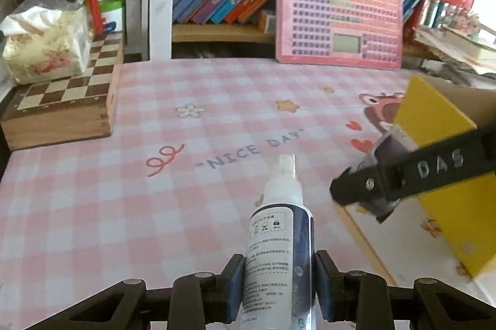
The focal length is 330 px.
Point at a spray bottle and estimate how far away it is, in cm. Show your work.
Pixel: (281, 242)
Opposite edges: (246, 252), (315, 251)
Apparent size = sqrt((315 - 246)^2 + (252 - 251)^2) = 69 px
Physical size ≈ 2.9 cm
Distance = focal length * physical size / apparent size = 330 * 2.9 / 69 = 13.9 cm
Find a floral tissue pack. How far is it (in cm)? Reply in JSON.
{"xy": [46, 42], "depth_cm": 30.3}
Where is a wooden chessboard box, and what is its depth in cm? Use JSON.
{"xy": [63, 99], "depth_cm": 31.8}
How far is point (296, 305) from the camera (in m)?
0.113
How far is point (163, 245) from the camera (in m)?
0.265
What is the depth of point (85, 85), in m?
0.344
